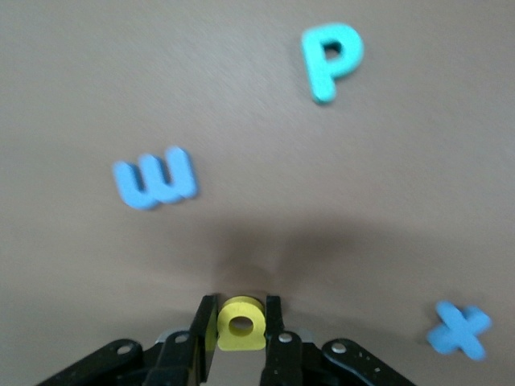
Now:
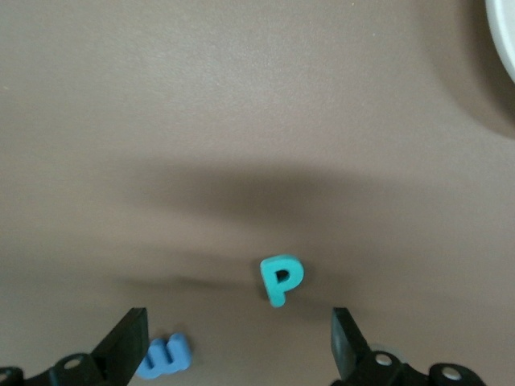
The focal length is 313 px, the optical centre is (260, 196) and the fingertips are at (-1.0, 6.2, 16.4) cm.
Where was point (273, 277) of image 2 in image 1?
[318, 50]
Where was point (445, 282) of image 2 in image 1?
out of view
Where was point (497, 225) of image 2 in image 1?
out of view
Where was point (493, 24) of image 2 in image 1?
out of view
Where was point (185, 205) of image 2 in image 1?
out of view
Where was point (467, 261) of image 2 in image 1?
out of view
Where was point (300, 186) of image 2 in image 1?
out of view
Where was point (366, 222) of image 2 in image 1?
out of view
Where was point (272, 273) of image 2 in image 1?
[317, 45]
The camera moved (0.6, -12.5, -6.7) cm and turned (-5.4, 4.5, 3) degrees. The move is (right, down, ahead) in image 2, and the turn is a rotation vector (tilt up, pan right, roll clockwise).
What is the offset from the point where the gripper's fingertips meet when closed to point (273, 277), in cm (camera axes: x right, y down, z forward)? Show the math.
Same point in image 1: (318, 50)
Lens distortion: small
Corrected for the turn = (318, 50) rotated by (5.4, -4.5, -3) degrees = (286, 12)
Shift in y = 12 - 277 = -265 px
Pixels from centre = 12 - 196 = -184 px
Depth = (focal length * move down - pixels from centre * move ahead) / shift = (313 * (-12.5) - (-184) * (-6.7)) / (-265) = (-3912.5 - 1232.8) / (-265) = -5145.3 / (-265) = 19.4 cm
Right of the camera = (x - centre x) * depth / focal length = (273 - 260) * 19.4 / 313 = 0.8 cm
Down from the camera = (y - centre y) * depth / focal length = (277 - 196) * 19.4 / 313 = 5.0 cm
From the fingertips = (right, down, depth) - fingertips = (0.8, 5.0, 19.4) - (-1.0, 6.2, 16.4) = (1.8, -1.2, 3.0) cm
Between the fingers? no
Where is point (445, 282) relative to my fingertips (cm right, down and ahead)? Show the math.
Same point in image 1: out of view, so can't triangulate
Depth ~ 20.8 cm
Right of the camera ~ 12.5 cm
Down from the camera ~ 5.8 cm
From the fingertips = (right, down, depth) - fingertips = (12.5, 5.8, 20.8) - (-1.0, 6.2, 16.4) = (13.5, -0.4, 4.4) cm
Between the fingers? no
